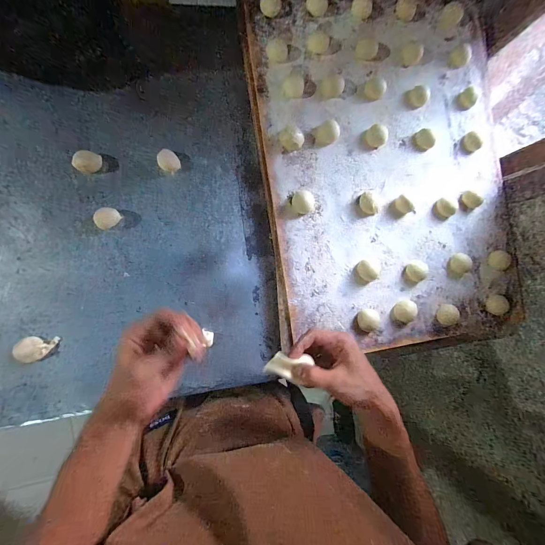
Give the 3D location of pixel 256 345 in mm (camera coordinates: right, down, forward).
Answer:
(-26, 120, 466)

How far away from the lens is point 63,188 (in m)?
0.424

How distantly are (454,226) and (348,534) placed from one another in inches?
18.91

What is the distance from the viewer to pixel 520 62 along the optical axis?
58.6 centimetres

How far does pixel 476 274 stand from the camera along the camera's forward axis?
1.662 ft

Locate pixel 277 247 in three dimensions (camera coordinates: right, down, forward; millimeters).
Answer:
(9, -41, 460)

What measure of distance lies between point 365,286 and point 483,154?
0.346m

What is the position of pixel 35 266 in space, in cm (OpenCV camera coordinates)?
(-34.5, -0.9, 41.4)

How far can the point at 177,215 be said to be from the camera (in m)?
0.455

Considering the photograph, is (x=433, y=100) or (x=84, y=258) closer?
(x=84, y=258)

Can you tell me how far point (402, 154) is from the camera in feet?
1.627

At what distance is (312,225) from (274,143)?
0.476ft

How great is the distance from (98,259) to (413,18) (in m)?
0.676

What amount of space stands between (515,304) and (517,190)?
0.690 ft

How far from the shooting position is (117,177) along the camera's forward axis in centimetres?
44.5

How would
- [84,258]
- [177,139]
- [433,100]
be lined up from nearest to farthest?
[84,258] → [177,139] → [433,100]

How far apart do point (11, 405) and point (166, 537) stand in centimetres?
30.8

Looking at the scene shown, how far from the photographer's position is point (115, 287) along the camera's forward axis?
0.430m

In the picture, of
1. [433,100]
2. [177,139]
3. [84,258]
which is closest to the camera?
[84,258]

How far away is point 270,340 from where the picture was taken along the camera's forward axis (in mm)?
470

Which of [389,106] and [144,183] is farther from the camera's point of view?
[389,106]

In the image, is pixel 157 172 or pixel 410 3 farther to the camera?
pixel 410 3

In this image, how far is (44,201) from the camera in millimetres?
420
